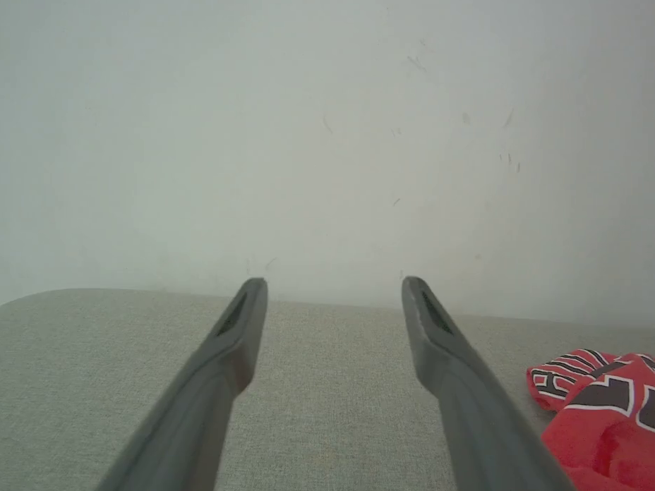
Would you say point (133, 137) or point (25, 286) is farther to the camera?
point (25, 286)

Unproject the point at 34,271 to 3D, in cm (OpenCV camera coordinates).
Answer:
(-51.0, 4.6, 61.9)

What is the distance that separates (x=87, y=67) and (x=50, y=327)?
1.161 feet

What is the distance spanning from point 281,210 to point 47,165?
1.190 ft

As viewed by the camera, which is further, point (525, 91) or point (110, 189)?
point (110, 189)

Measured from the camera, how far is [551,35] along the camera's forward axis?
17.36 inches

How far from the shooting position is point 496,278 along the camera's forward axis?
0.59 meters

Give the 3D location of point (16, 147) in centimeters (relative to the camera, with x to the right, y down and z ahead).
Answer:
(-47.2, -15.0, 53.2)

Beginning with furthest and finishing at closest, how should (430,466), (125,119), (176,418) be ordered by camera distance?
(125,119)
(430,466)
(176,418)

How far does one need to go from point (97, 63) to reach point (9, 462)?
1.578 feet

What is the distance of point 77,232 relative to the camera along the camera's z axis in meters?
0.59

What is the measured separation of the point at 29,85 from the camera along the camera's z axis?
49.5cm

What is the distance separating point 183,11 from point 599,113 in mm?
599

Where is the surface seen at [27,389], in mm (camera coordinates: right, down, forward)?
(-247, 118, 292)

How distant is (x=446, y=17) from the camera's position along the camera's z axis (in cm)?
44.1

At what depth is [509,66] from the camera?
0.46 metres

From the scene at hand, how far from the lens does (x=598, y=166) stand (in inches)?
19.90

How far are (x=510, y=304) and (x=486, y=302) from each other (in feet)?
0.15

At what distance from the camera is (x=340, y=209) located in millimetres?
554

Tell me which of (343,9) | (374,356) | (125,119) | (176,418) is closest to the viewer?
(176,418)

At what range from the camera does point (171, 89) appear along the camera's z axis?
493 mm

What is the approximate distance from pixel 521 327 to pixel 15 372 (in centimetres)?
53.8

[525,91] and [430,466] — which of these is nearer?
[430,466]
